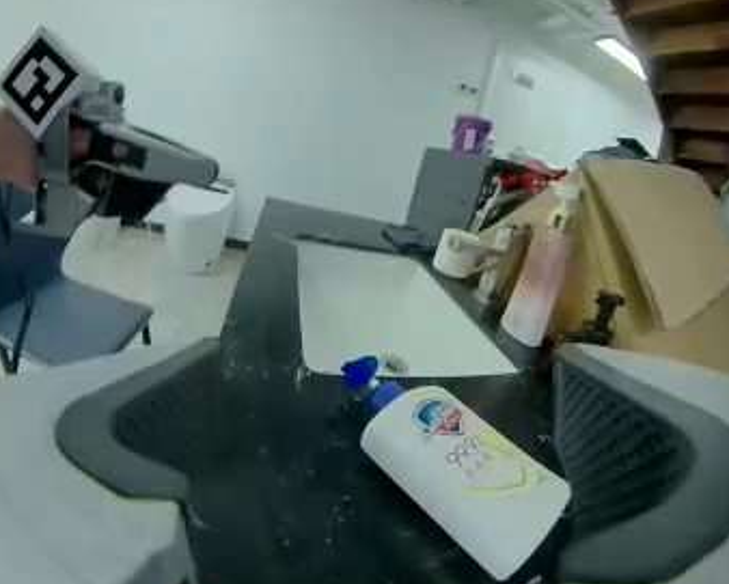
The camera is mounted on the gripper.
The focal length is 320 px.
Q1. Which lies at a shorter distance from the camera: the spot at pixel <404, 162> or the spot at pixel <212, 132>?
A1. The spot at pixel <212, 132>.

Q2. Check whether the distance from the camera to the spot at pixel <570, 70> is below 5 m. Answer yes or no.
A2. Yes.

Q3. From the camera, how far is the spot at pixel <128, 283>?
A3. 1.8 m.

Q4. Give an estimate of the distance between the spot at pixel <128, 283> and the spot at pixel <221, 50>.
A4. 1.7 m.

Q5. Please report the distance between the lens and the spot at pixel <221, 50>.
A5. 1.8 m.

